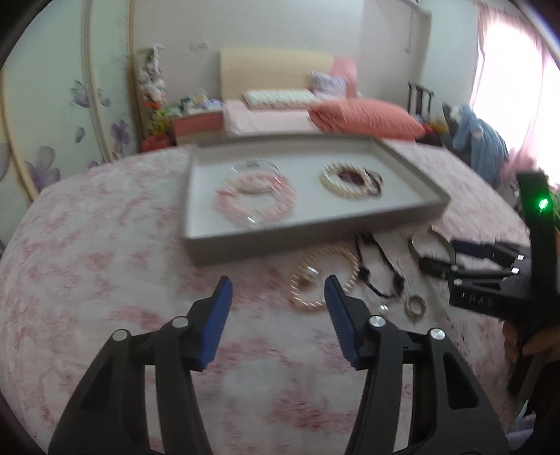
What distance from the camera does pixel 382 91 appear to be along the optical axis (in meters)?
2.136

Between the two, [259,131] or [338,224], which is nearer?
[338,224]

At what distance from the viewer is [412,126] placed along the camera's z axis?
3.675 feet

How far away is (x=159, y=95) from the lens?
1.439 meters

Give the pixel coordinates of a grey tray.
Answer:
(245, 245)

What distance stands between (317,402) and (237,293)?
0.101 metres

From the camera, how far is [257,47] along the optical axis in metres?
1.533

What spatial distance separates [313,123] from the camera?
4.560 feet

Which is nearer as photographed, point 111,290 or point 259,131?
point 111,290

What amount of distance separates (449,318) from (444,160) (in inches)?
19.30

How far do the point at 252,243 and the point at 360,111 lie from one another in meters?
1.261

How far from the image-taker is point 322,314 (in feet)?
0.491

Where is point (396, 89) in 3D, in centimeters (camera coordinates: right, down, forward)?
(158.4, -188.4, 213.6)

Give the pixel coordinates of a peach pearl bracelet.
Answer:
(308, 305)

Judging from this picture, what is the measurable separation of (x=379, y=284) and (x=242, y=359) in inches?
5.02

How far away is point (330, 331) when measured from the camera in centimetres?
14.0

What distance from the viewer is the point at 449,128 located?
4.759 ft

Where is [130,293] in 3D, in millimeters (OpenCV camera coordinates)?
(-128, 56, 146)

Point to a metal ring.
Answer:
[415,305]

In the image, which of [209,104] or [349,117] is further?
[209,104]
